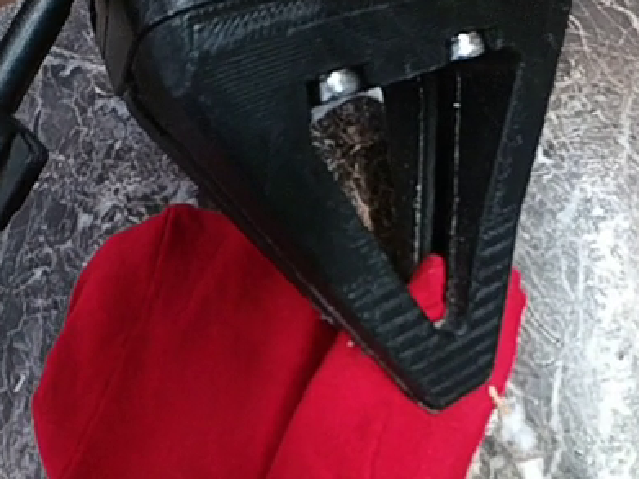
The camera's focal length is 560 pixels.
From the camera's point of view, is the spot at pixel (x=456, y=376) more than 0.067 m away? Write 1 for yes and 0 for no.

1

